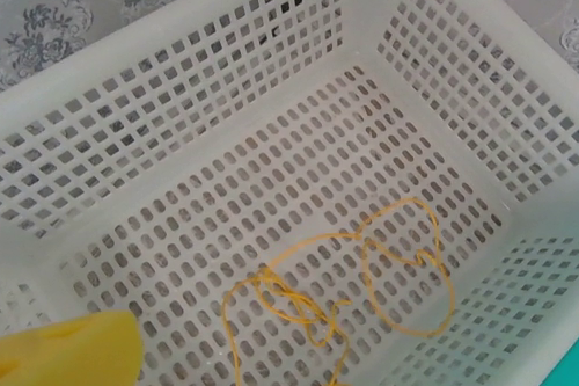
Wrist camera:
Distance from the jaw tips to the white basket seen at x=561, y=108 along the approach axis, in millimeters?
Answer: ~197 mm
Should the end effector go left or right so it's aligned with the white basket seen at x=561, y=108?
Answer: right
